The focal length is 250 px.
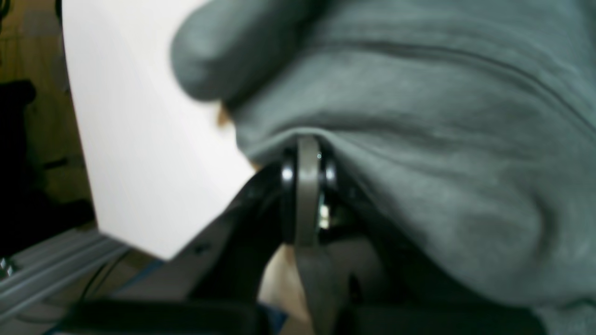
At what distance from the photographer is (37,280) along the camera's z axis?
1.258ft

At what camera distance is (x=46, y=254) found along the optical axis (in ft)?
1.357

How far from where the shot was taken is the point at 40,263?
398 mm

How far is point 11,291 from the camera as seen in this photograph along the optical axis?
35.8cm

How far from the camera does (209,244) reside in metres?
0.064

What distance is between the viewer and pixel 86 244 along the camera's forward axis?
45.2 centimetres

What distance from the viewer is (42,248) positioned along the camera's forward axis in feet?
1.372

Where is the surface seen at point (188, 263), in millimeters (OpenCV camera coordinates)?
(-27, 22, 59)

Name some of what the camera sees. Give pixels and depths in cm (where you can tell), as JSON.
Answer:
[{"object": "aluminium frame rail", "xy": [46, 265], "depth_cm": 40.1}, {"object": "table", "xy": [140, 140]}]

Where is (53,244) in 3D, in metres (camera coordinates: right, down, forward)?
(-0.434, 0.130, 0.432)

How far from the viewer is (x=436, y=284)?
0.054 metres
